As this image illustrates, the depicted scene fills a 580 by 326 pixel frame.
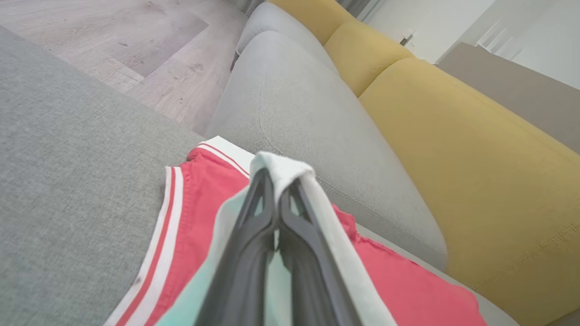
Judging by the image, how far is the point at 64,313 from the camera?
0.122 meters

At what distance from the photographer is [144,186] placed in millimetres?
200

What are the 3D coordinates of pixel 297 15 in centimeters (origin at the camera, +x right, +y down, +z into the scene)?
(6.0, -123.0, 244.8)

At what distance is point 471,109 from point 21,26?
4.454 feet

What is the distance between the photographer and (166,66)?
119.0cm

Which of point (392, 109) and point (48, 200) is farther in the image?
point (392, 109)

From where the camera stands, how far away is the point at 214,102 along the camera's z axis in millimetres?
1228

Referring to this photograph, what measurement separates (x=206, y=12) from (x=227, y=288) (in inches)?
100.13

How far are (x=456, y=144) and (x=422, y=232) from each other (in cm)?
39.2

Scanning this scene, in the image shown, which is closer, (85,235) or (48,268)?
(48,268)

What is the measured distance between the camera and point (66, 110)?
0.207m

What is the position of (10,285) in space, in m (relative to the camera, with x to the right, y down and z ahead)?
(-0.116, 0.051, 0.116)

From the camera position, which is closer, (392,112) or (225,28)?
(392,112)

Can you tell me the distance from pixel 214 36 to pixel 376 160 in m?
1.607

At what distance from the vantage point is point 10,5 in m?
0.813

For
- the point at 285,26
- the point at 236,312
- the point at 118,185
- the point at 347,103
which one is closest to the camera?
the point at 236,312

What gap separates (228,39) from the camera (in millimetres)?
2073

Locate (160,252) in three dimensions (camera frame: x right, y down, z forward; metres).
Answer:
(-0.075, 0.052, 0.171)

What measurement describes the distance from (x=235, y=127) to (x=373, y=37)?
156.4 cm

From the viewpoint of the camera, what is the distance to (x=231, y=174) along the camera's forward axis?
0.862ft

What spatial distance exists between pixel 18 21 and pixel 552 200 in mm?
1426

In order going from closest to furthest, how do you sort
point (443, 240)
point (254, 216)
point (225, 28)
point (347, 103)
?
point (254, 216)
point (443, 240)
point (347, 103)
point (225, 28)

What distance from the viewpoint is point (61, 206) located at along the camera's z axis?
15.3cm
